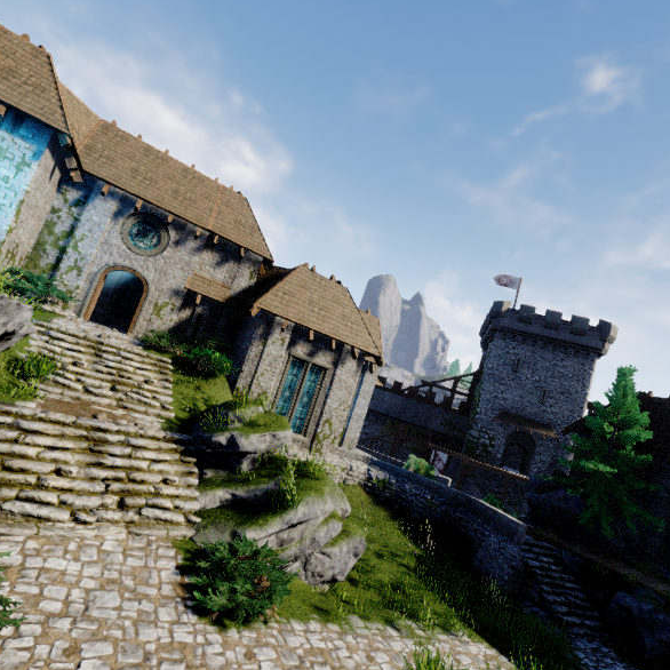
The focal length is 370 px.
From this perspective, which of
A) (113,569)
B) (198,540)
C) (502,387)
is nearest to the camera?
(113,569)

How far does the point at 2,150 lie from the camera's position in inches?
480

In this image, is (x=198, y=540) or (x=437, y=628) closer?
(x=198, y=540)

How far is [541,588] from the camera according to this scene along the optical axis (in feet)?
45.5

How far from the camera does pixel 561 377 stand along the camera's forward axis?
37511mm

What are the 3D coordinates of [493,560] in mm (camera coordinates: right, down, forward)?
(6665, 9519, 15204)

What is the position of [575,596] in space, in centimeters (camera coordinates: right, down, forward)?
(944, 1026, 1415)

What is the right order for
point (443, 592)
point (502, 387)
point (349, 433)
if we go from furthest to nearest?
1. point (502, 387)
2. point (349, 433)
3. point (443, 592)

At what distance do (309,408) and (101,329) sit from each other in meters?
9.55

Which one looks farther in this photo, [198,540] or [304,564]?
[304,564]

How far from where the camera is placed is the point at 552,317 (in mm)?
38153

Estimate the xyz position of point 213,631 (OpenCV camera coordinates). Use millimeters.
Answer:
(-2201, 5369, 6485)

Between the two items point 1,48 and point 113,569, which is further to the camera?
point 1,48

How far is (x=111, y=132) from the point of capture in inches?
680

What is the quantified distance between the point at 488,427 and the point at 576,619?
2604 centimetres

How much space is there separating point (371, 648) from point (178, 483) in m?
6.04

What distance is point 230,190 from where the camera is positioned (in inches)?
792

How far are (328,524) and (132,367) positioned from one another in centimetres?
856

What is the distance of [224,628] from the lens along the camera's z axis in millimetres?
6690

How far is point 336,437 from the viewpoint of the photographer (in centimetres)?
1831

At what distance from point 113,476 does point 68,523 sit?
4.56ft

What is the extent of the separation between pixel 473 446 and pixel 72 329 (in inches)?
1439

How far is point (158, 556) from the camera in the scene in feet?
25.3
